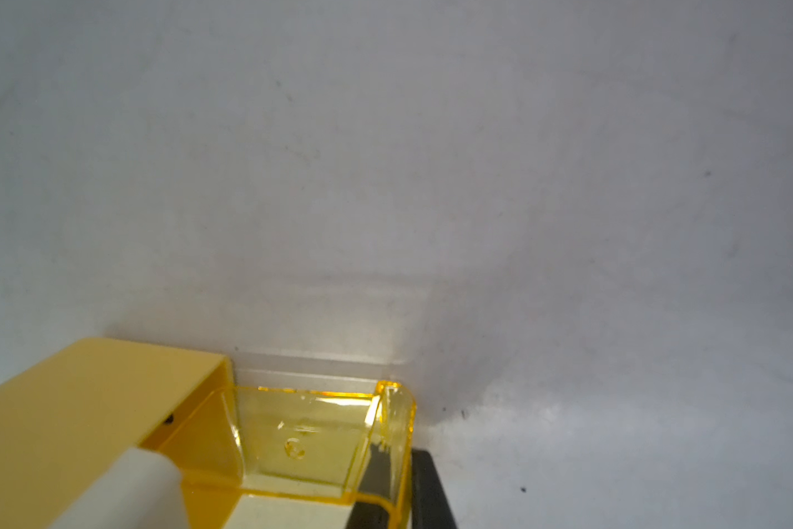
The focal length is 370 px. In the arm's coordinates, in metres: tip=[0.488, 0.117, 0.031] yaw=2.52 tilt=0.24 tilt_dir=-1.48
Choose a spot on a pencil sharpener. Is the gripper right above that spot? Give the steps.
Pencil sharpener: pixel (24, 449)
Spot straight below the gripper: (409, 438)
Gap right in the picture ~ -0.075 m
Gap up in the picture ~ 0.019 m, ignoring height (the point only appears below the landing spot because of the viewpoint)
Picture right, in the arm's axes = (cos(yaw), sin(yaw)) = (cos(2.52), sin(2.52)) = (-0.813, 0.582)
Picture up, in the arm's axes = (-sin(yaw), cos(yaw)) = (-0.582, -0.813)
Move = gap right * picture right + gap up * picture up = -0.075 * (-0.813, 0.582) + 0.019 * (-0.582, -0.813) = (0.050, -0.059) m
Goal = tip + move = (0.488, 0.117) + (0.050, -0.059) = (0.538, 0.058) m
Length of the move = sqrt(0.050**2 + (-0.059)**2) = 0.077 m
Lined up (within 0.02 m)? 0.077 >= 0.02, so no
